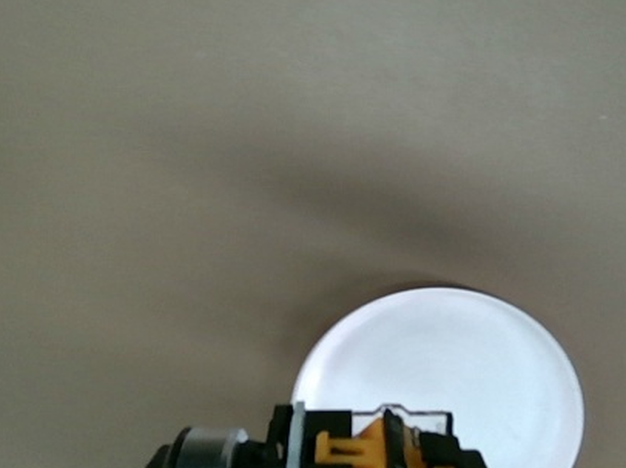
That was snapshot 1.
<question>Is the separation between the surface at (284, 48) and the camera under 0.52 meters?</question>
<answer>yep</answer>
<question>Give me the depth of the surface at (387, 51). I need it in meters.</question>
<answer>0.349 meters</answer>
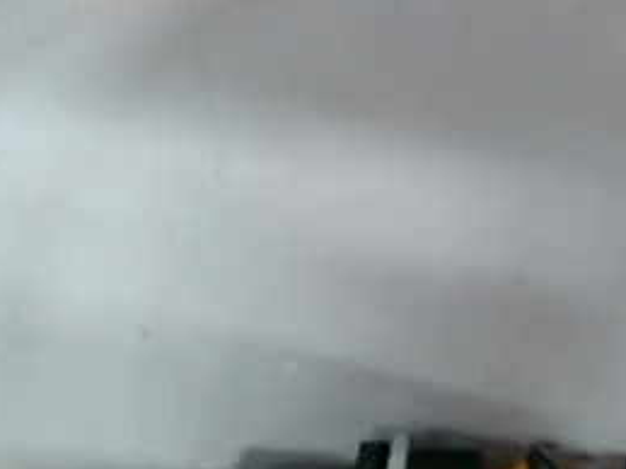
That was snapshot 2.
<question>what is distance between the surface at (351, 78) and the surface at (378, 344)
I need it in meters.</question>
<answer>0.041 meters</answer>
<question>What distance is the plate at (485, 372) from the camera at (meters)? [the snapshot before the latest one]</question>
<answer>0.378 meters</answer>
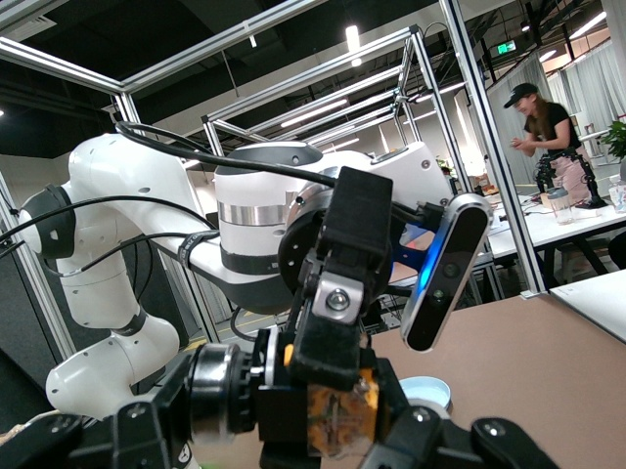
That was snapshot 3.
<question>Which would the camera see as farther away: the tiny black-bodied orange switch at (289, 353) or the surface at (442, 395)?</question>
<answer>the surface at (442, 395)</answer>
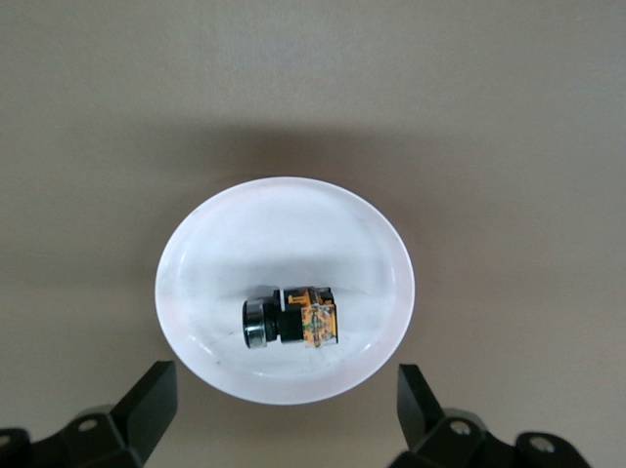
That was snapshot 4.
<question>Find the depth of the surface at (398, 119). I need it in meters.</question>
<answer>0.251 meters</answer>
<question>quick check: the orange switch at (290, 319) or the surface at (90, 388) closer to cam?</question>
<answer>the orange switch at (290, 319)</answer>
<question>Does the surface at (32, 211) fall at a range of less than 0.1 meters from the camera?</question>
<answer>nope</answer>
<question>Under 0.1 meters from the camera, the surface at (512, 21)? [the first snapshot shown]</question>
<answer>nope</answer>
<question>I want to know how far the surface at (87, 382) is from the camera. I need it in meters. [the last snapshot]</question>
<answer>0.308 meters</answer>
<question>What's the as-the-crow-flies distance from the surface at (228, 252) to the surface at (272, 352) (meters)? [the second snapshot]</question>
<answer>0.017 meters</answer>
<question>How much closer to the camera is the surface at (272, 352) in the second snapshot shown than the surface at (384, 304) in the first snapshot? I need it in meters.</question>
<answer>0.221 meters</answer>
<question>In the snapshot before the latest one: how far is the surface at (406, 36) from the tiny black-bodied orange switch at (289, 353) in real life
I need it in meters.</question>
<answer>1.783 meters</answer>
